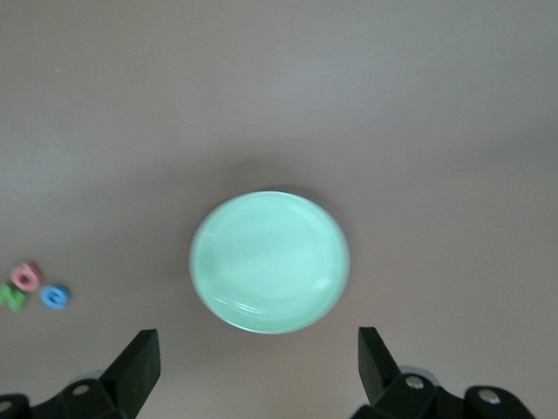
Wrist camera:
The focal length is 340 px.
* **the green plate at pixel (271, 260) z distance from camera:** 458 millimeters.
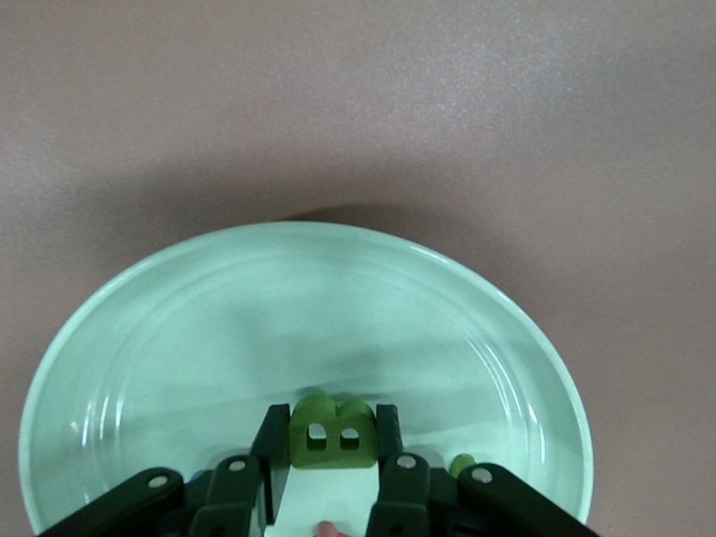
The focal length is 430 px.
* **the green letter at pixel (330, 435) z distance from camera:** 148 millimeters.
